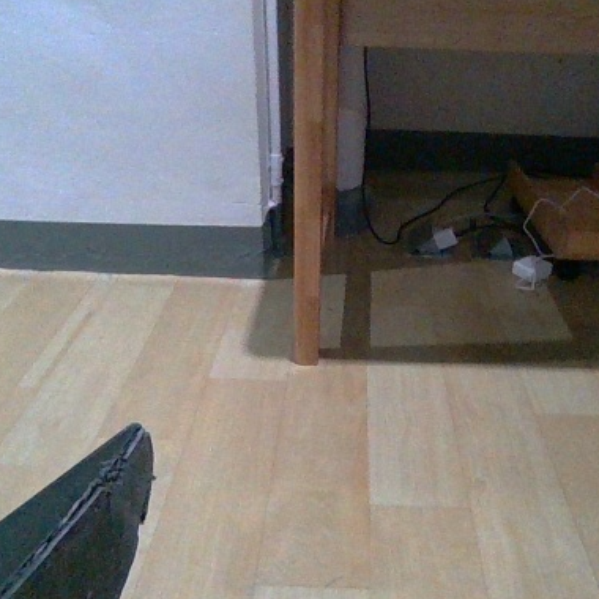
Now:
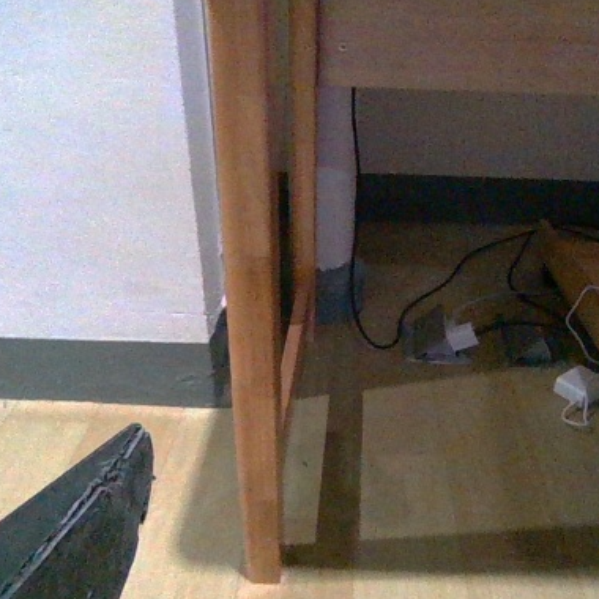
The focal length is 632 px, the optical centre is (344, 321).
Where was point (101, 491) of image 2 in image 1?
on the gripper
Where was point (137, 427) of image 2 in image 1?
on the gripper
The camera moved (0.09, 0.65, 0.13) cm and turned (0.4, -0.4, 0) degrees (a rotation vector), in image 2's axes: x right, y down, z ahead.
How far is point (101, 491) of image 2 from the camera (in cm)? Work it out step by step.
In image 1: it moves with the camera, so can't triangulate
Depth ≈ 8.2 cm
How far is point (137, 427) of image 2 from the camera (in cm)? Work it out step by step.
In image 1: it moves with the camera, so can't triangulate
Depth ≈ 10.2 cm
